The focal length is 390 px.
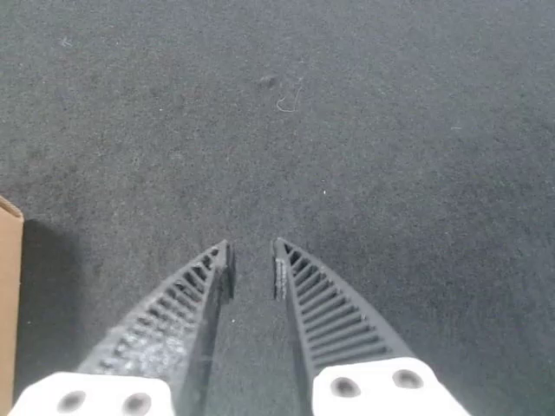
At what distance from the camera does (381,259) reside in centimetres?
17.9

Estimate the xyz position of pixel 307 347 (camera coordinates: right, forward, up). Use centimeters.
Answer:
(0.8, 9.0, -3.3)

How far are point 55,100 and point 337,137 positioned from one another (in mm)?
168

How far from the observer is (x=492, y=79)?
222 mm

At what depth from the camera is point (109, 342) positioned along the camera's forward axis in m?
0.089

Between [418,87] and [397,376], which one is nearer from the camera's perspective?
[397,376]

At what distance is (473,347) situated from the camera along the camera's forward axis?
0.528 ft

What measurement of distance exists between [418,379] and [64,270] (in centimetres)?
16.6

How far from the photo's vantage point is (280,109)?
221mm

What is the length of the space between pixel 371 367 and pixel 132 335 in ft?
0.176

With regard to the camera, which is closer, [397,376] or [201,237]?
[397,376]

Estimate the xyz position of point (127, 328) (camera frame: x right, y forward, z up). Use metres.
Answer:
(-0.034, 0.093, -0.029)

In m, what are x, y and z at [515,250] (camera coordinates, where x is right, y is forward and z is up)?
(0.110, 0.178, -0.022)

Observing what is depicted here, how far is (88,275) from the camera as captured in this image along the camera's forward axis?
0.605 feet

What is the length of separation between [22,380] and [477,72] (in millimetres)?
274

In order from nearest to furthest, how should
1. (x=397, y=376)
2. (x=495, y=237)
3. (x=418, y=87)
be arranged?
(x=397, y=376)
(x=495, y=237)
(x=418, y=87)

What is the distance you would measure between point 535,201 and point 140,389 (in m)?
0.191

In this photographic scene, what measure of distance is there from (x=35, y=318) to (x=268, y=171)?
0.127m

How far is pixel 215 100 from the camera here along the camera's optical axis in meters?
0.227

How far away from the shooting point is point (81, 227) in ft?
0.641

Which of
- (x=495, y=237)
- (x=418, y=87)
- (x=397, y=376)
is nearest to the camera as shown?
(x=397, y=376)

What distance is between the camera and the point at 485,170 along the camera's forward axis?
19.7 cm

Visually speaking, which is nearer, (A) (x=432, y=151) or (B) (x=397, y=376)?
(B) (x=397, y=376)
